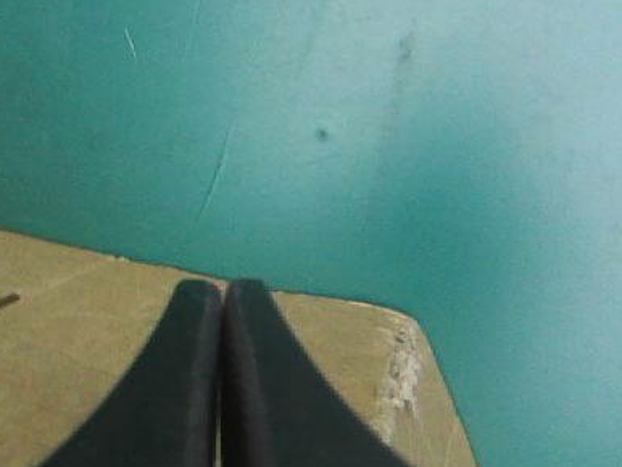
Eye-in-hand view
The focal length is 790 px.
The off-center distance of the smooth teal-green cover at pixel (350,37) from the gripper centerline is 4.3 cm to the right.
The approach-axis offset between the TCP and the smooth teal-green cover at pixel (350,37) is 14.9 cm.
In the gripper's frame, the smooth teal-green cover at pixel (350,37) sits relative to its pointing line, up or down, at 0.9 cm up.
